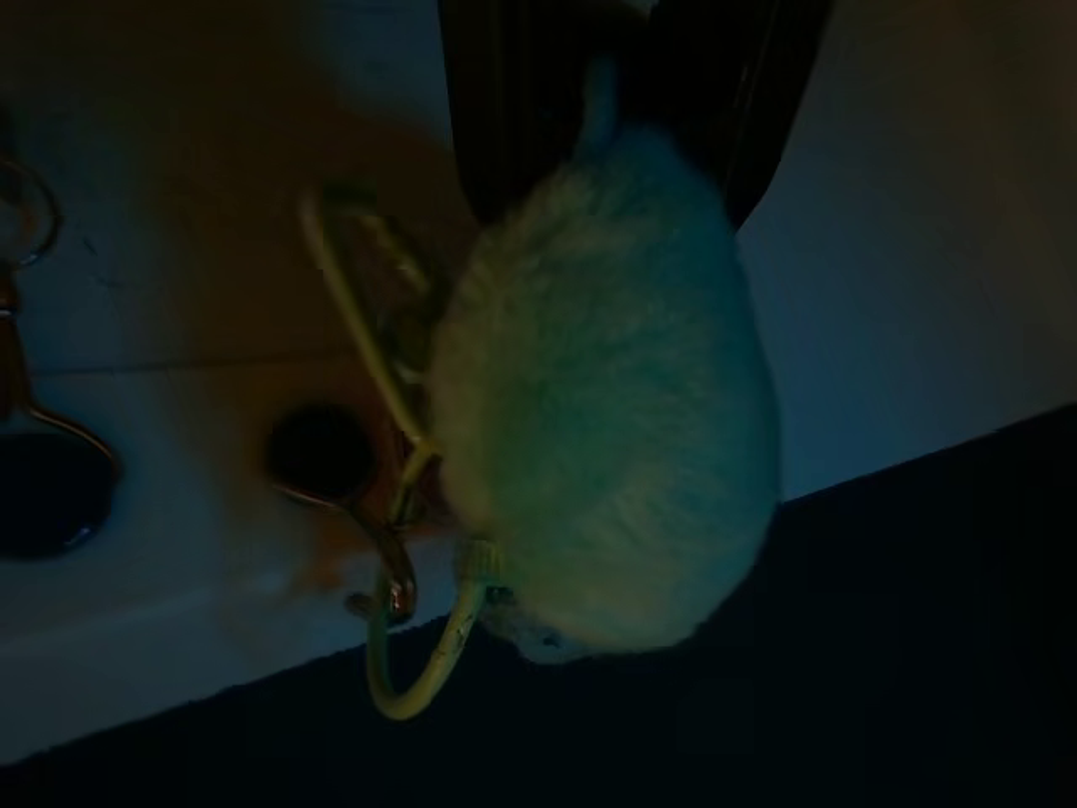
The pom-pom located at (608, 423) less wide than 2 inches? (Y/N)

Y

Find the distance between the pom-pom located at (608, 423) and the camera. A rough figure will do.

6 centimeters

